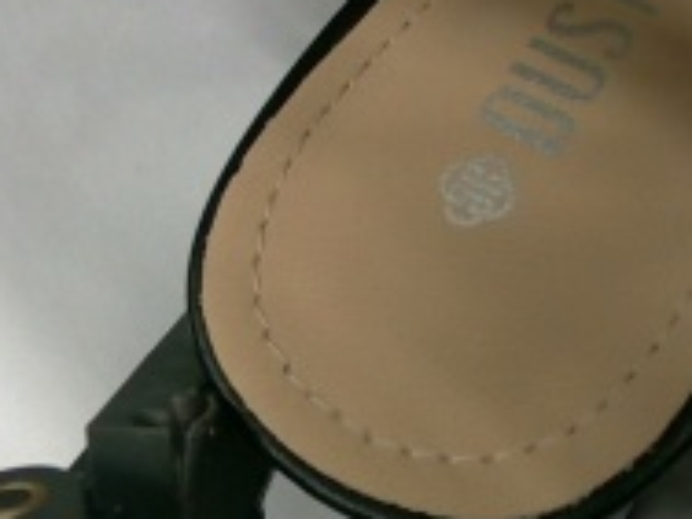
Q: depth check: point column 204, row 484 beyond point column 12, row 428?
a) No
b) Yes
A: a)
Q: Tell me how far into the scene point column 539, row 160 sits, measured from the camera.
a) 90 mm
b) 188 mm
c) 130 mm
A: a)
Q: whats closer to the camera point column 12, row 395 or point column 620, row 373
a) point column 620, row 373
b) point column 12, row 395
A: a)
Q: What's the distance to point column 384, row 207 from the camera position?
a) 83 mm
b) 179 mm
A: a)
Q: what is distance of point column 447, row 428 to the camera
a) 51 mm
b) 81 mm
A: b)
